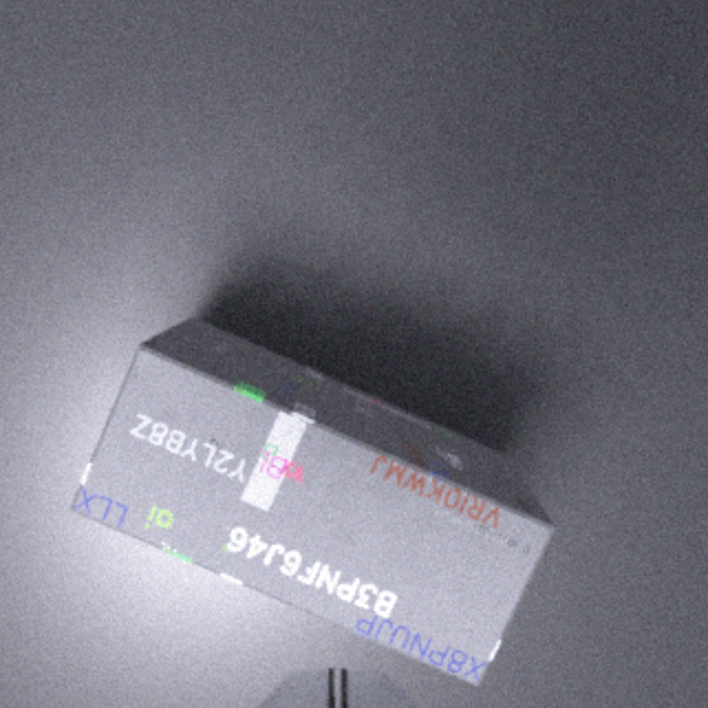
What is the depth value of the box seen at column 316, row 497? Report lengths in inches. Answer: about 8.7 in
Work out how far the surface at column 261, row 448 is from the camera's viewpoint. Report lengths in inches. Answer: about 8.6 in
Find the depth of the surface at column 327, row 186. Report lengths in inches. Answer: about 11.4 in
